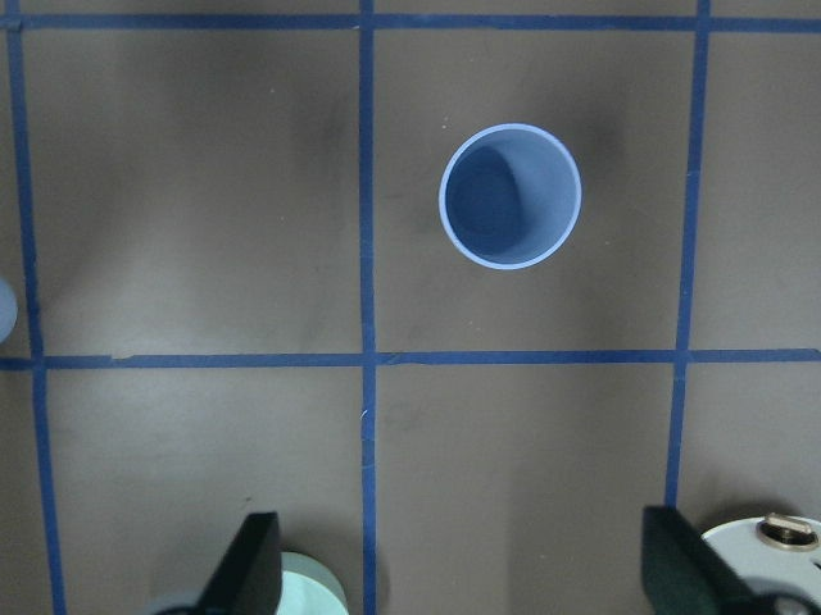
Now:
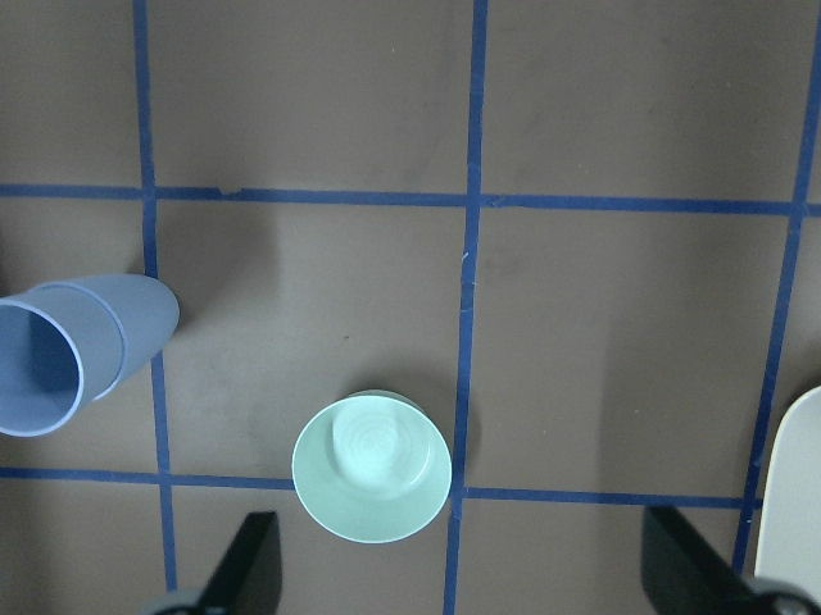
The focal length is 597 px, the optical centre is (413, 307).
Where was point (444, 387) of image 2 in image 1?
[350, 543]
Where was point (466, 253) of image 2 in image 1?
[365, 410]
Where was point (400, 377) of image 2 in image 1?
[305, 535]
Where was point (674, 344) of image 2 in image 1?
[575, 488]
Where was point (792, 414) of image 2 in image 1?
hidden
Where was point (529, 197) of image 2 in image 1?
[423, 355]
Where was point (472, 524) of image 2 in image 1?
out of view
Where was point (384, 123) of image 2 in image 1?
[276, 288]
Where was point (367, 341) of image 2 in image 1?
[269, 501]
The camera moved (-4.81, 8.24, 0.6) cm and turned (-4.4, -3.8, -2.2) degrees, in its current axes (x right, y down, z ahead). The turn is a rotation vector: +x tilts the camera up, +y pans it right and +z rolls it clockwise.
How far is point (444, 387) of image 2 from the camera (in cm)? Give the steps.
Same point in image 1: (350, 543)
Lens distortion: small
With the camera's turn undone = (350, 543) rotated by (4.4, 3.8, 2.2) degrees = (383, 489)
Disparity in y = 489 - 387 = 102 px
Pixels from centre = 489 - 307 = 182 px
Depth = (focal length * move down - pixels from centre * move ahead) / disparity = (597 * 8.24 - 182 * 0.6) / 102 = (4919.28 - 109.2) / 102 = 4810.08 / 102 = 47.2 cm
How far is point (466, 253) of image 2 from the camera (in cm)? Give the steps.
Same point in image 1: (365, 410)
Lens distortion: small
With the camera's turn undone = (365, 410) rotated by (4.4, 3.8, 2.2) degrees = (402, 362)
Disparity in y = 362 - 253 = 109 px
Pixels from centre = 362 - 307 = 55 px
Depth = (focal length * move down - pixels from centre * move ahead) / disparity = (597 * 8.24 - 55 * 0.6) / 109 = (4919.28 - 33) / 109 = 4886.28 / 109 = 44.8 cm
